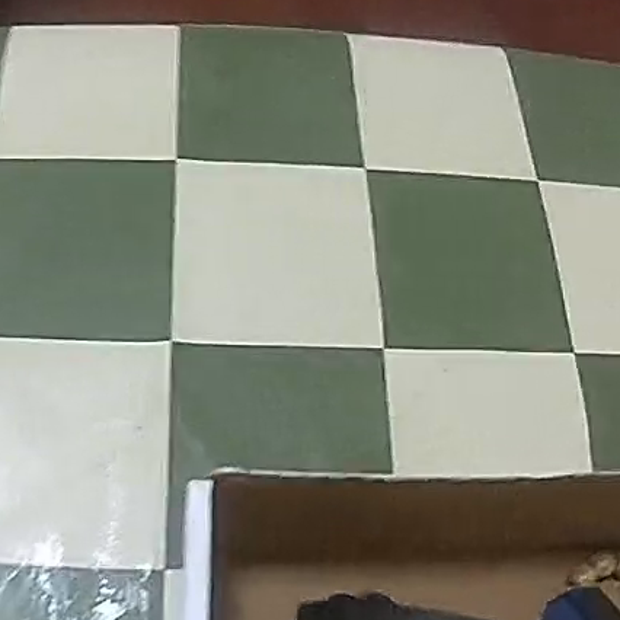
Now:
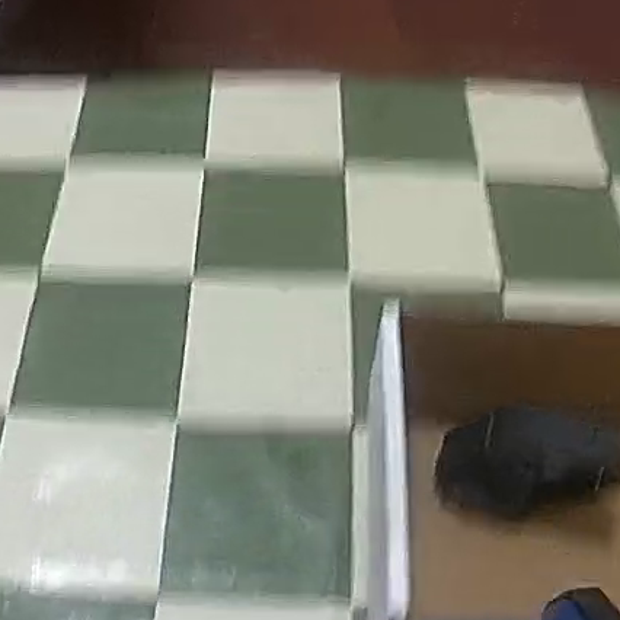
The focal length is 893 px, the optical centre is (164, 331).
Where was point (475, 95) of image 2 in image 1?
[363, 57]
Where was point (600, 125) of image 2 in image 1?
[528, 102]
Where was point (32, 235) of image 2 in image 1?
out of view
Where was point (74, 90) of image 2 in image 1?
out of view
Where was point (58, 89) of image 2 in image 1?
out of view
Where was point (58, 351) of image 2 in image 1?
out of view
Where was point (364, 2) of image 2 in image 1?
out of view
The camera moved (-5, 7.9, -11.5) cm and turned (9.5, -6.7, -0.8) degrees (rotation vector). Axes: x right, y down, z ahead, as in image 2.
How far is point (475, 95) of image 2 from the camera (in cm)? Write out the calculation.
Match in image 1: (363, 57)
Lens distortion: too large to triangulate
Depth by eye ~ 50.0 cm
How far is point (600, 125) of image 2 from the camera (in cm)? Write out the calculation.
Match in image 1: (528, 102)
Lens distortion: too large to triangulate
Depth by eye ~ 47.9 cm
